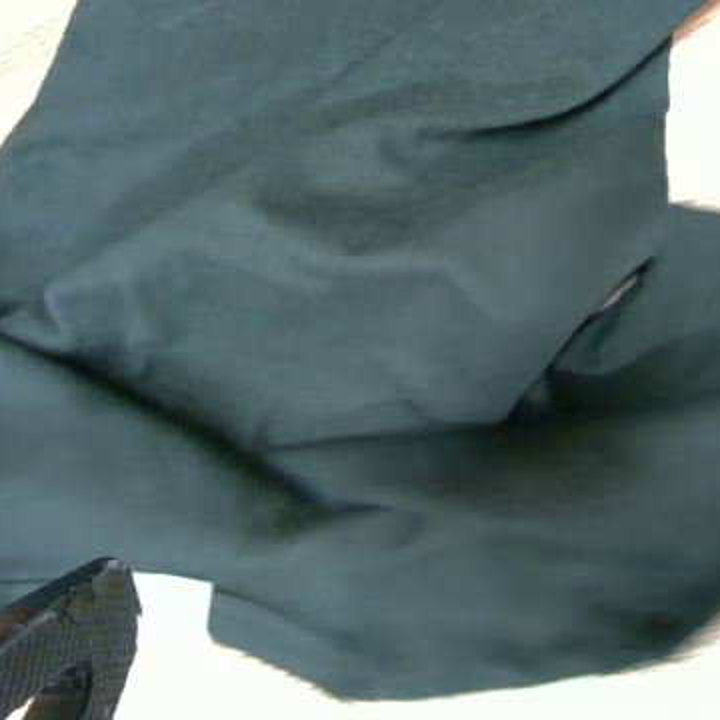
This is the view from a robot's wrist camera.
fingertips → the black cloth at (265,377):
20.7 cm
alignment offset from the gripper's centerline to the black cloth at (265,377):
7.7 cm left / 5.5 cm down
